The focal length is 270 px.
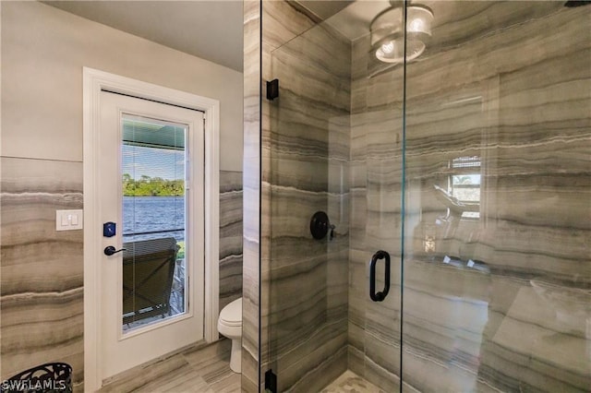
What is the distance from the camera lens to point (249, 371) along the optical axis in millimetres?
1420

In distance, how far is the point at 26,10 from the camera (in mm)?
1530

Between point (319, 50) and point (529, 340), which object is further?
point (319, 50)

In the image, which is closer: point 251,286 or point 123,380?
point 251,286

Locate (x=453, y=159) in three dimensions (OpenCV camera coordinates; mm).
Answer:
(854, -202, 1474)

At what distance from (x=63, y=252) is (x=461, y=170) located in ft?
7.68

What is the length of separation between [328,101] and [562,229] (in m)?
1.30

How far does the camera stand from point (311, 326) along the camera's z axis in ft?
5.50

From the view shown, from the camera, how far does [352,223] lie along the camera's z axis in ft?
5.98

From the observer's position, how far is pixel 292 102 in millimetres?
1504

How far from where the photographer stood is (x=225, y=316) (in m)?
1.95

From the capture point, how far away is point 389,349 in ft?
5.58

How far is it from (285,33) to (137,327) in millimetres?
2205

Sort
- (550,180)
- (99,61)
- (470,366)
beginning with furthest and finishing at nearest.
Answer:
1. (99,61)
2. (470,366)
3. (550,180)

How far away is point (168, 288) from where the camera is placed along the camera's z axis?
2.16m

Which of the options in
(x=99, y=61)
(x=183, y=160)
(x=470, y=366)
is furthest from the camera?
(x=183, y=160)

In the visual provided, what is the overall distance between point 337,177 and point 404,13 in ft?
3.25

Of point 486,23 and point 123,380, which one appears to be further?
point 123,380

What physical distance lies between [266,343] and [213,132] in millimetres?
1637

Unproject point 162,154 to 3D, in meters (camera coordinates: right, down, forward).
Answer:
(-1.01, -0.32, 2.08)

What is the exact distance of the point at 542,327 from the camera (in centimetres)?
122

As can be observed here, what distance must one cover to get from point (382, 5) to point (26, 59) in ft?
6.66

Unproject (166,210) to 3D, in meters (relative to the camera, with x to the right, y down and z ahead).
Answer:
(-1.00, 0.11, 2.11)
